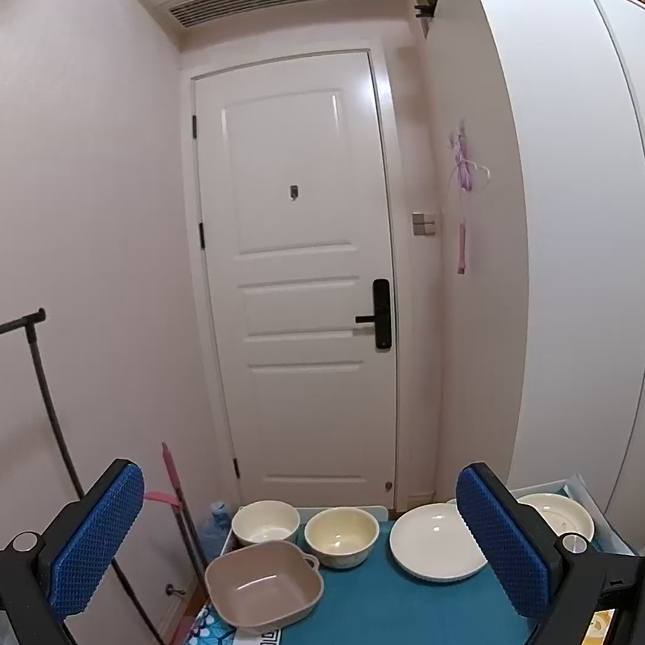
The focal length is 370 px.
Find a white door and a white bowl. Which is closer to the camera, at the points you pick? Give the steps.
White door: at (302, 277), depth ≈ 138.0 cm
White bowl: at (266, 522), depth ≈ 62.8 cm
Depths: 62.8 < 138.0
Closer: white bowl
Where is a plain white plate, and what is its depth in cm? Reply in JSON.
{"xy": [435, 541], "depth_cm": 56.2}
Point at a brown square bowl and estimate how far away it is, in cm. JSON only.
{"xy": [264, 583], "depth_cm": 51.8}
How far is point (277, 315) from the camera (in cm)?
143.9
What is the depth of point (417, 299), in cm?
133.8
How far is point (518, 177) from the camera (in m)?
0.538
